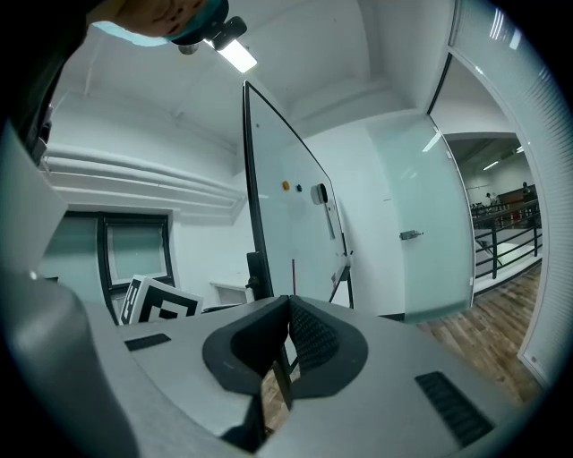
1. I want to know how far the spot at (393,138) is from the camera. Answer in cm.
113.9
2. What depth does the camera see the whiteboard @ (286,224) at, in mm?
364
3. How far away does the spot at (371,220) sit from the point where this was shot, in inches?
51.8
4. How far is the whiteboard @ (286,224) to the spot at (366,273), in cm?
139.5
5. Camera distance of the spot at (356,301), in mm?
1377
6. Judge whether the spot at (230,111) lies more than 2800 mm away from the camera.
No.
